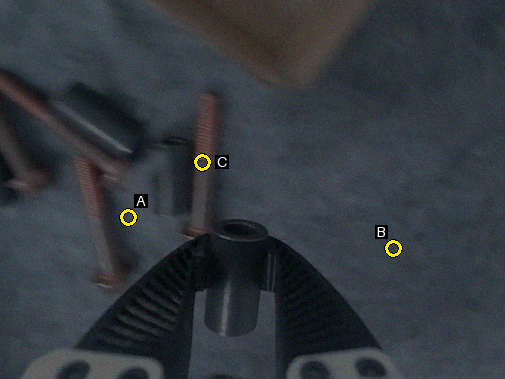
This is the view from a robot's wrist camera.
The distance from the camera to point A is 18.3cm.
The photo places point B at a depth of 18.7cm.
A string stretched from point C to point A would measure 5.2cm.
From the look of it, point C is 16.7cm from the camera.
